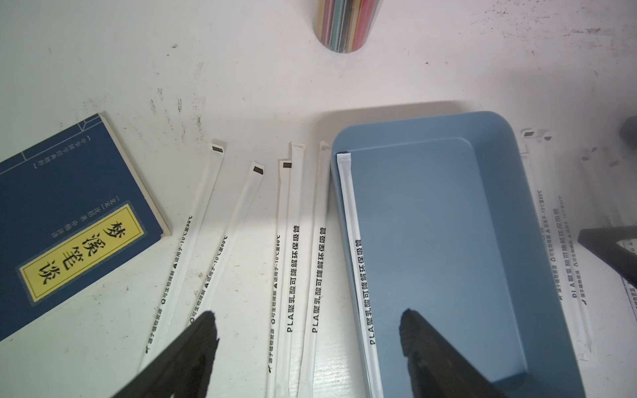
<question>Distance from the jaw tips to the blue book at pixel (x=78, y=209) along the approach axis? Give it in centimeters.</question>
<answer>10.6 centimeters.</answer>
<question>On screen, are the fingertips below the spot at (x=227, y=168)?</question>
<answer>Yes.</answer>
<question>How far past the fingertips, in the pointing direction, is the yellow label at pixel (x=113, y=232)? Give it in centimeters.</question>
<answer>9.7 centimeters.</answer>
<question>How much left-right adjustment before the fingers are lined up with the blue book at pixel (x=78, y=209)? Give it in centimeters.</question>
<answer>Left: 20.6 centimeters.</answer>
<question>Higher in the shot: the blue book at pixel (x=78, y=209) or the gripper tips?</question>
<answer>The blue book at pixel (x=78, y=209).</answer>
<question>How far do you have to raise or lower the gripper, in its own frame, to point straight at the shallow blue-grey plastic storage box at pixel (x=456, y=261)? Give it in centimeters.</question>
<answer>Down: 7.4 centimeters.</answer>
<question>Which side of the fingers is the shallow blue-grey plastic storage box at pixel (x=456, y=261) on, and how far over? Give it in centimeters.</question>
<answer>Right: 14.8 centimeters.</answer>
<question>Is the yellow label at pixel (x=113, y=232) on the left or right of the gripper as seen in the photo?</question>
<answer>Left.</answer>
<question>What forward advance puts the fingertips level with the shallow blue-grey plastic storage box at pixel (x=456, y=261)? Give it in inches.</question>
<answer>4.6 inches.</answer>
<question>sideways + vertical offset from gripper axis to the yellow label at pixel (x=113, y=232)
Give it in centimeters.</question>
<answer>Left: 17.5 centimeters and down: 2.6 centimeters.</answer>
